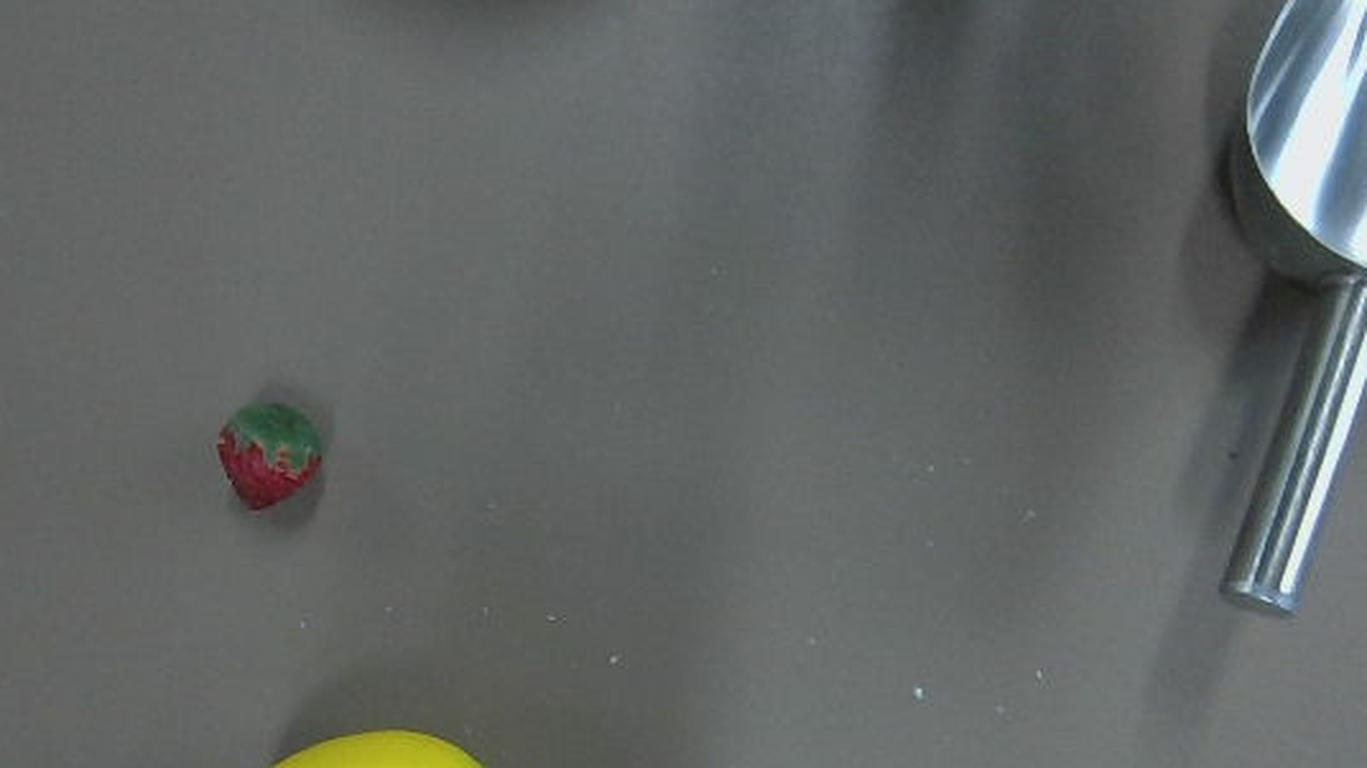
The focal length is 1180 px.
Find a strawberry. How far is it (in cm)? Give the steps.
Position in the image: (266, 442)
Endpoints: (248, 405), (292, 494)
Size in the image = √((292 − 248)² + (494 − 405)²) = 99 px
Real size ≈ 3.2 cm
Depth = focal length × real size ÷ size in the image = 1180 × 3.2 ÷ 99 = 38.1 cm
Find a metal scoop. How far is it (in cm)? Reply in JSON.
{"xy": [1319, 146], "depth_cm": 33.5}
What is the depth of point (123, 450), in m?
0.412
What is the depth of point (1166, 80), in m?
0.372
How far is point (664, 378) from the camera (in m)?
0.388
